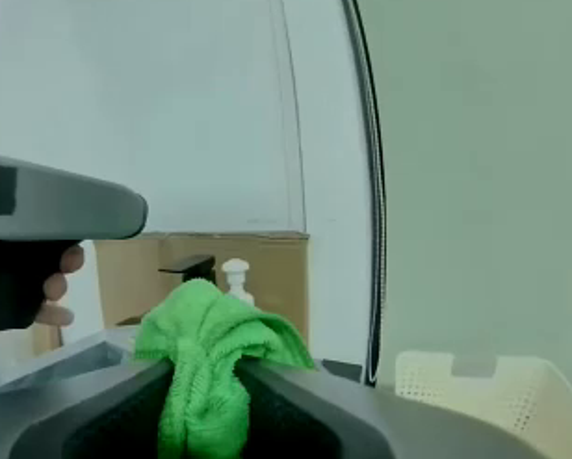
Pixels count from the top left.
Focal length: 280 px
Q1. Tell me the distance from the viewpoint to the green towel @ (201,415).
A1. The green towel @ (201,415) sits about 8.6 centimetres away.

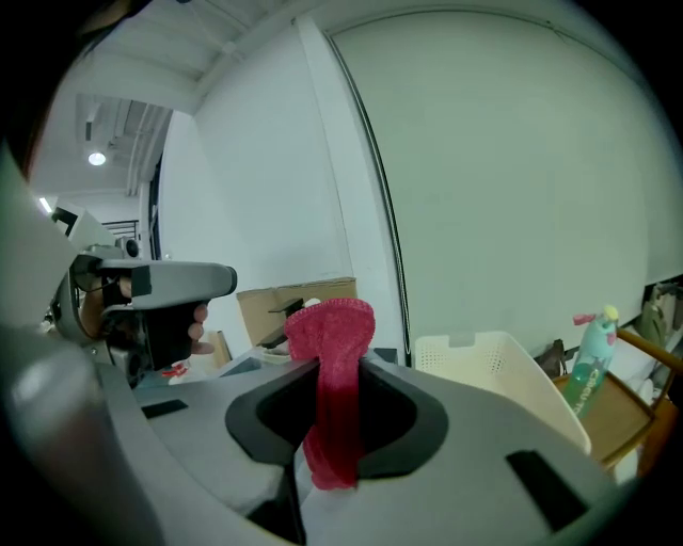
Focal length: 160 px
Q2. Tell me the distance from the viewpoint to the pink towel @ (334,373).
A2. The pink towel @ (334,373) sits about 9.0 centimetres away.

